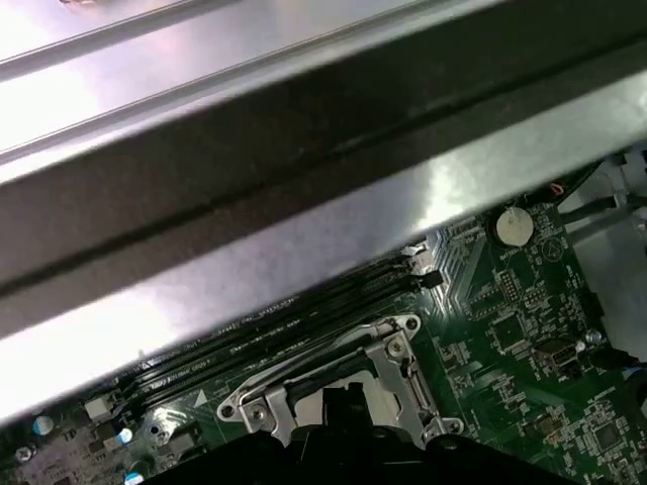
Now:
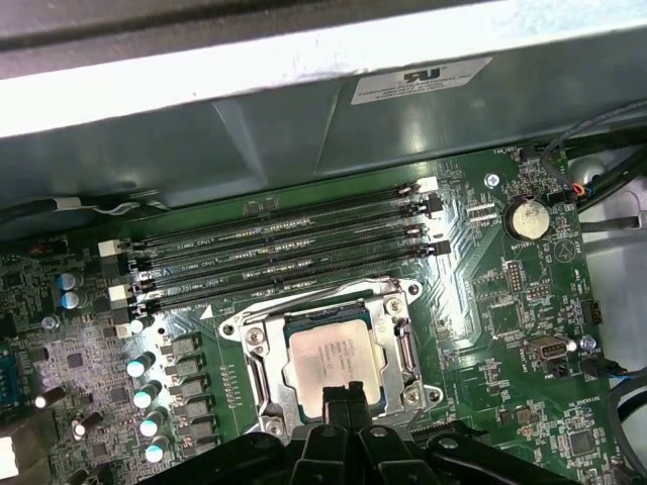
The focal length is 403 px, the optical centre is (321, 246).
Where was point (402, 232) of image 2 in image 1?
[389, 269]
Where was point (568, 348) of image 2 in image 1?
[577, 349]
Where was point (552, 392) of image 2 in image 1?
[569, 393]
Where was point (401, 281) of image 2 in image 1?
[398, 318]
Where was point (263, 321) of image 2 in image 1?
[263, 395]
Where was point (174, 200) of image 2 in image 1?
hidden
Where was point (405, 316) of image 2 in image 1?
[410, 354]
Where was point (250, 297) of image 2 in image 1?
[243, 372]
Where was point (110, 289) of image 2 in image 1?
[88, 405]
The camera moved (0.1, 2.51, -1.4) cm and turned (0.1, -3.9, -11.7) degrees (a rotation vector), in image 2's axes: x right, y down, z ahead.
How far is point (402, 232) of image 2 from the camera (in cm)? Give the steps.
Match in image 1: (389, 269)
Lens distortion: small
Without the rotation = (389, 269) rotated by (-0.1, 3.9, 11.7) degrees = (411, 286)
Disparity in y = 286 - 232 = 54 px
Pixels from centre = 286 - 246 = 40 px
Depth = (focal length * move down - pixels from centre * move ahead) / disparity = (403 * 2.51 - 40 * (-1.4)) / 54 = (1011.53 - (-56)) / 54 = 1067.53 / 54 = 19.8 cm
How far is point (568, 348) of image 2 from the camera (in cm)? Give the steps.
Match in image 1: (577, 349)
Lens distortion: small
Without the rotation = (577, 349) rotated by (-0.1, 3.9, 11.7) degrees = (589, 409)
Disparity in y = 409 - 348 = 61 px
Pixels from centre = 409 - 246 = 163 px
Depth = (focal length * move down - pixels from centre * move ahead) / disparity = (403 * 2.51 - 163 * (-1.4)) / 61 = (1011.53 - (-228.2)) / 61 = 1239.73 / 61 = 20.3 cm
